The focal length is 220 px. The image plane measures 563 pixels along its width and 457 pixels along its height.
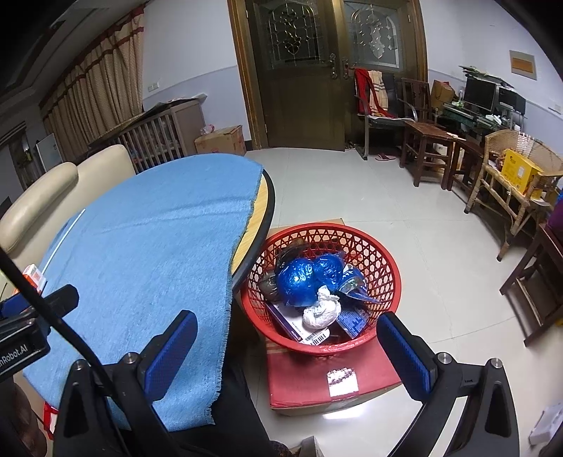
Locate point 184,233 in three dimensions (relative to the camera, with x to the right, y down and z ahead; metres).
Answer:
(-0.176, -0.025, 0.355)

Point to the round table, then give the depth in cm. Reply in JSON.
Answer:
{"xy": [269, 210], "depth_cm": 37.4}

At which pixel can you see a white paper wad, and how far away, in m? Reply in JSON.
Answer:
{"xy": [322, 312], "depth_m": 0.293}

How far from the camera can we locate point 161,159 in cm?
195.4

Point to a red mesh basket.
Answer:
(380, 253)

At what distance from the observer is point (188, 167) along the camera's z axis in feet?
2.083

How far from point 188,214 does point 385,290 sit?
38.9cm

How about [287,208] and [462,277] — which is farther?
[287,208]

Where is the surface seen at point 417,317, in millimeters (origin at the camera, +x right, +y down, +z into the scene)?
(581, 308, 782)

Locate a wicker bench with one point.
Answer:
(513, 190)

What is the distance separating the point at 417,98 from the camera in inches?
67.29

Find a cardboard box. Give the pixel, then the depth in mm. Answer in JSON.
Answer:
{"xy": [221, 140], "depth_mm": 2025}

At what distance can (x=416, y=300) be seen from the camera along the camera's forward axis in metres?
0.845

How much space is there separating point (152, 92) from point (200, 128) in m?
1.000

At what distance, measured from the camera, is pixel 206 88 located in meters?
1.958

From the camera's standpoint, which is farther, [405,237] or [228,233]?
[405,237]

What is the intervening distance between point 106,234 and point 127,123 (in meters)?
2.134

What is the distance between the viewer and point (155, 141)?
1.796 m

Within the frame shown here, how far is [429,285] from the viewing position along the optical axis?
884 mm

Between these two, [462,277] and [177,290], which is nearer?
[177,290]

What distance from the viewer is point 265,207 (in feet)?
1.236

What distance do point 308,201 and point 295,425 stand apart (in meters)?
1.355
